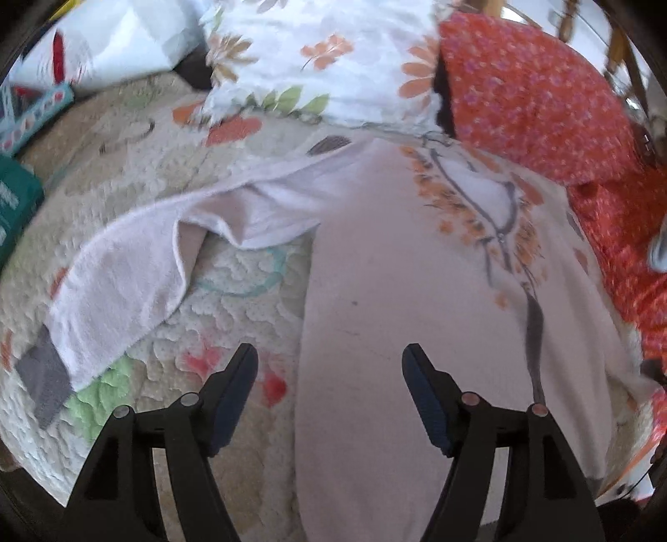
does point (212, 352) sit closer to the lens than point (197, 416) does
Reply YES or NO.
NO

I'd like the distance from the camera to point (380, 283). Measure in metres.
Maybe 0.218 meters.

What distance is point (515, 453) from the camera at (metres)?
That's 0.050 meters.

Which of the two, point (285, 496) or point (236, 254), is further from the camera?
It's point (236, 254).

